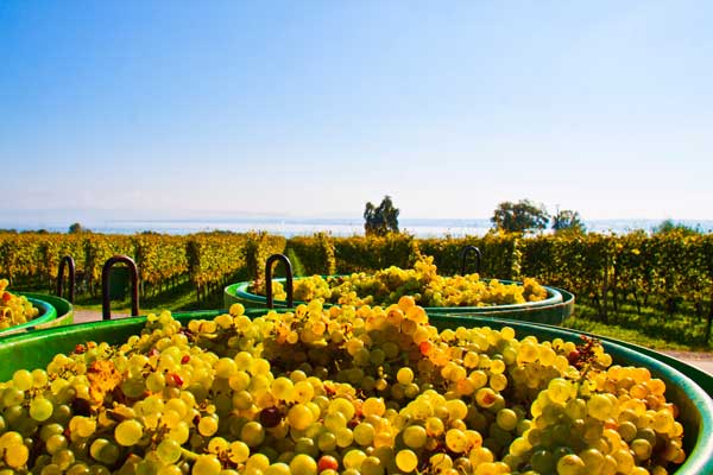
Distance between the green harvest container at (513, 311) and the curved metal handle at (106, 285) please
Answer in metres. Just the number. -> 1.01
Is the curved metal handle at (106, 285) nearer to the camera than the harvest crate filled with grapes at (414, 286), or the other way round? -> curved metal handle
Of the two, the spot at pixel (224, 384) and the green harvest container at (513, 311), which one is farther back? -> green harvest container at (513, 311)
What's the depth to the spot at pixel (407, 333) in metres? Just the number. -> 1.27
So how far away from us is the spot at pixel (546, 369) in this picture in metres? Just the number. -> 1.25
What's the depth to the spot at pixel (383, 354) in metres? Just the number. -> 1.26
